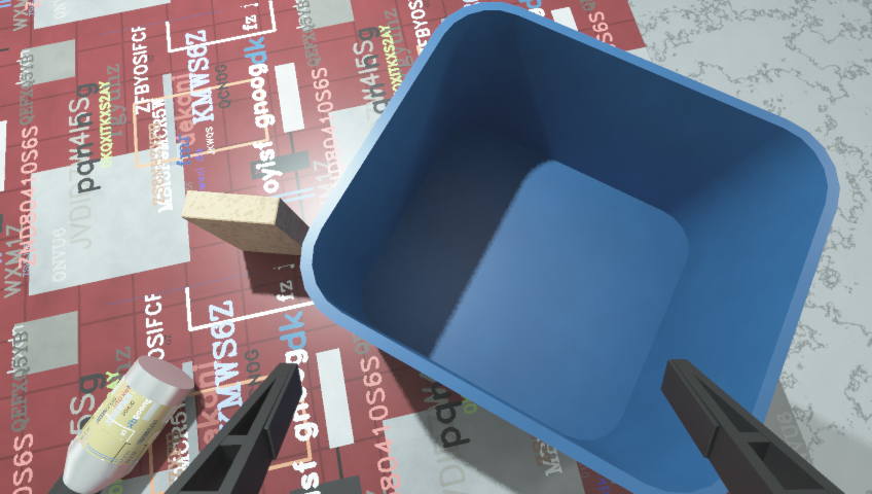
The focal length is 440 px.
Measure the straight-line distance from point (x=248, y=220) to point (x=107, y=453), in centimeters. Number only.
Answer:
19.8
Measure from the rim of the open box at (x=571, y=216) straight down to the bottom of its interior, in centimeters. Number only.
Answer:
14.4
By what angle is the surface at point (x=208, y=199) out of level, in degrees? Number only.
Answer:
0
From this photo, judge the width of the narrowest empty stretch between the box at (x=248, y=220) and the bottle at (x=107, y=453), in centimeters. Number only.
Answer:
10.9
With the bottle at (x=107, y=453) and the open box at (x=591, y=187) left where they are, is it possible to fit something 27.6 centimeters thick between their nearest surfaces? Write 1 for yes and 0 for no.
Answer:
0
